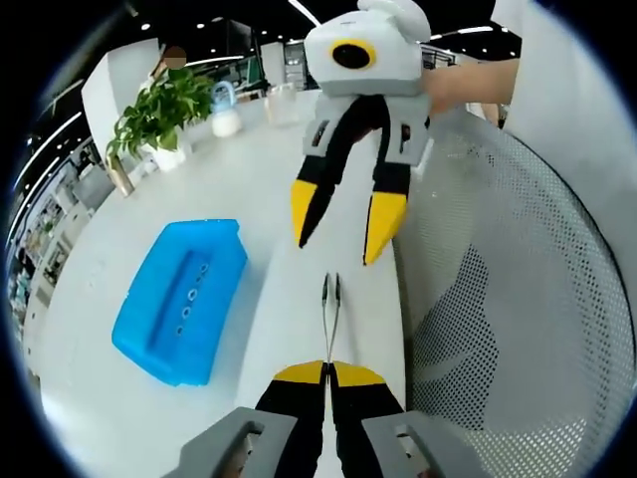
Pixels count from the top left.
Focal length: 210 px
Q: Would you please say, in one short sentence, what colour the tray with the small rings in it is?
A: The tray is blue.
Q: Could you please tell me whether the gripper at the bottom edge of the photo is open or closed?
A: The gripper at the bottom edge is closed.
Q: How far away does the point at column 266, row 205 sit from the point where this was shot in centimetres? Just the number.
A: 29.5
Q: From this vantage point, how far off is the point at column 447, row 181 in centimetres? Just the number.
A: 20.8
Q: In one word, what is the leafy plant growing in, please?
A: Pot
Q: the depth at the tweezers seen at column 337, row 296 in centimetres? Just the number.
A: 20.0
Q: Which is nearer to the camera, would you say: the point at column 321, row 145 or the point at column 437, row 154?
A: point at column 321, row 145
